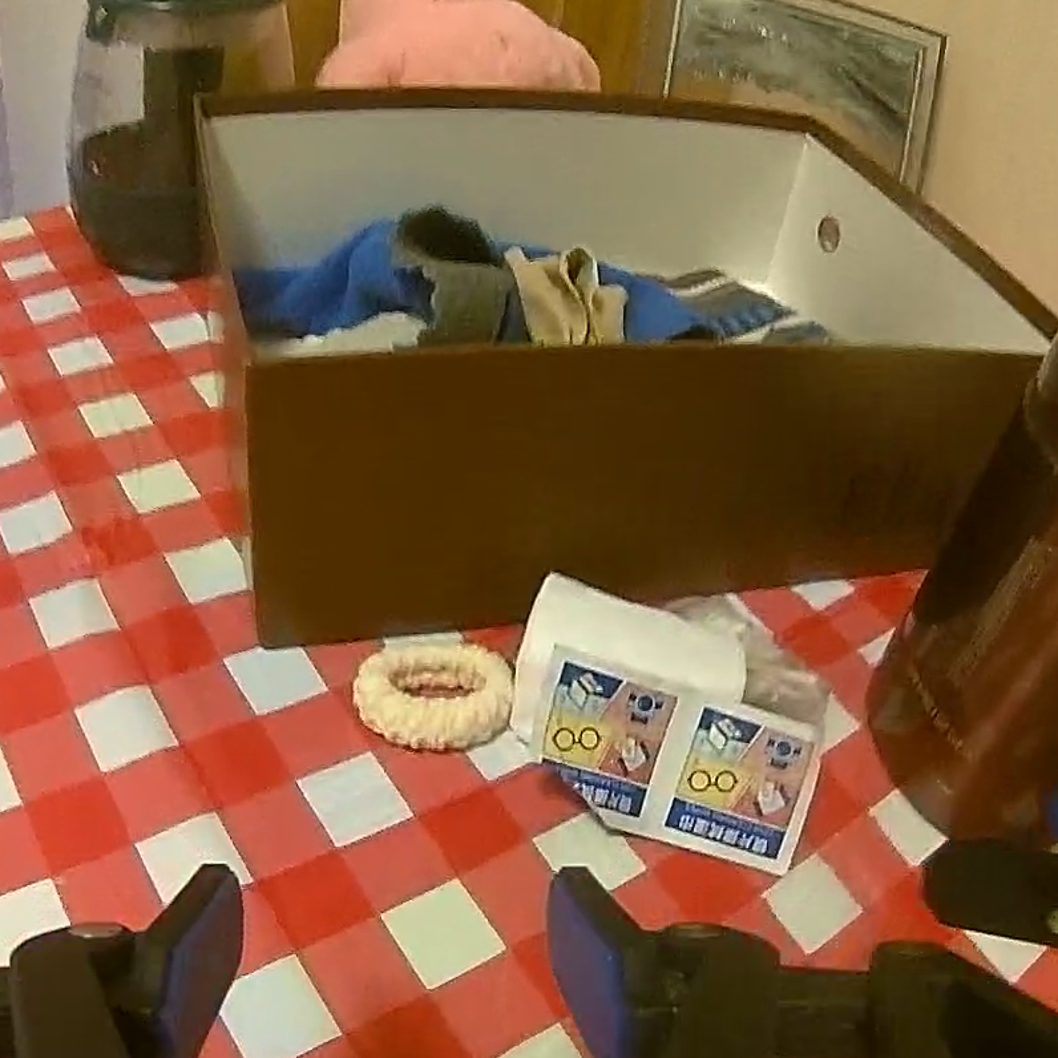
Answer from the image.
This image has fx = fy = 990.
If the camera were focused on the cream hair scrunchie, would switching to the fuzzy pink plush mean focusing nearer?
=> no
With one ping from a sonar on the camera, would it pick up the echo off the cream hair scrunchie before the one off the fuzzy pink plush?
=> yes
